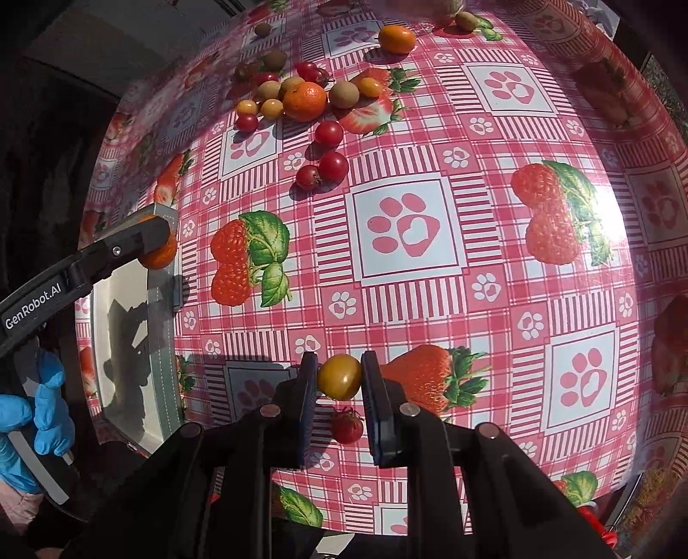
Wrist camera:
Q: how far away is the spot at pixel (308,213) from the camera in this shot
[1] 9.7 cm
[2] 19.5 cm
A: [2]
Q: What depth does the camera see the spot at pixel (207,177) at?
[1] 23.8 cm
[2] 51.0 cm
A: [1]
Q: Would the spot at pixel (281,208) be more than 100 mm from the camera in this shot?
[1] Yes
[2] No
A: [1]
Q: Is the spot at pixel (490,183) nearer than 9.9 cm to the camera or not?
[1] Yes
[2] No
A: [2]
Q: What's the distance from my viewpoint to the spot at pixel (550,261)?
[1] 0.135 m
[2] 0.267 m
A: [1]
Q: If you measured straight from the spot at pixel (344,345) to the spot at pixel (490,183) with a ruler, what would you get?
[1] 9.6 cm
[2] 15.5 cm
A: [2]
